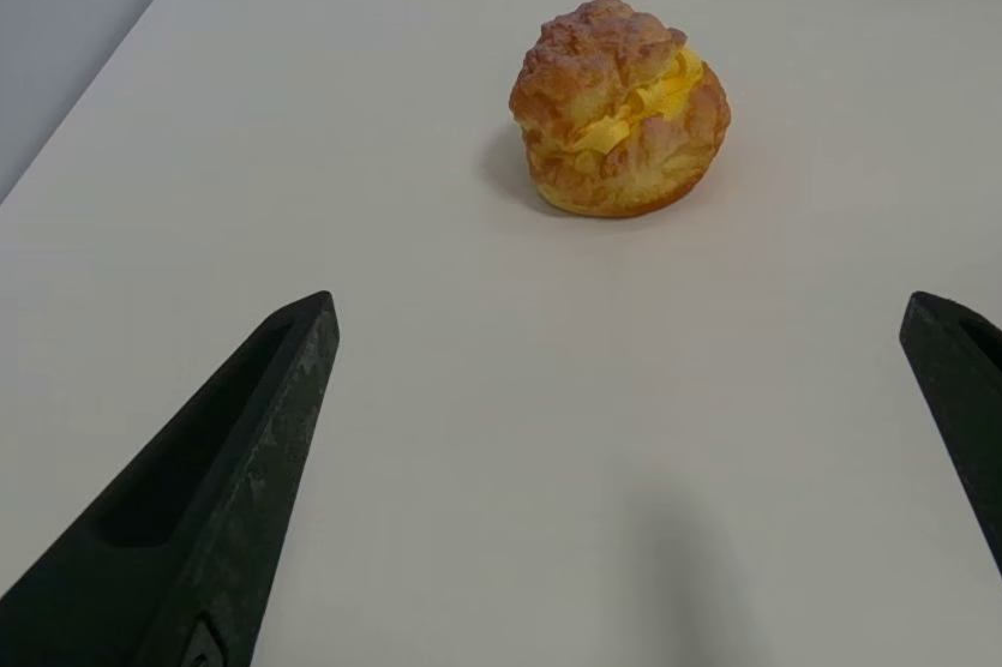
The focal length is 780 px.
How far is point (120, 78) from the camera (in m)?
0.416
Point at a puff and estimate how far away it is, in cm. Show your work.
Pixel: (622, 114)
Endpoints: (568, 14), (663, 205)
Size in the image = √((663 − 568)² + (205 − 14)²) = 213 px
True size ≈ 7.4 cm
Distance = focal length × true size / size in the image = 780 × 7.4 / 213 = 27.1 cm
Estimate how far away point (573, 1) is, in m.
0.412
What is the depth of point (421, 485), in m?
0.208
